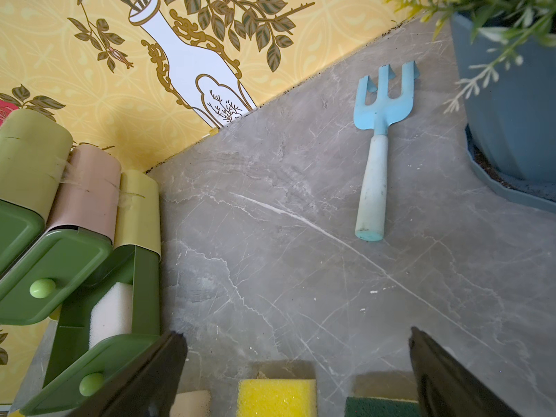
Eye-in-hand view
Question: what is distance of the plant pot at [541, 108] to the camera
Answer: It's 112 mm away.

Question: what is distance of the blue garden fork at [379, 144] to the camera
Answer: It's 238 mm away.

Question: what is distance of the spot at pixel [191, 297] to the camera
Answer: It's 334 mm away.

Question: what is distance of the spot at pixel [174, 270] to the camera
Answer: It's 382 mm away.

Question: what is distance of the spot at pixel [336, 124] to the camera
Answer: It's 325 mm away.

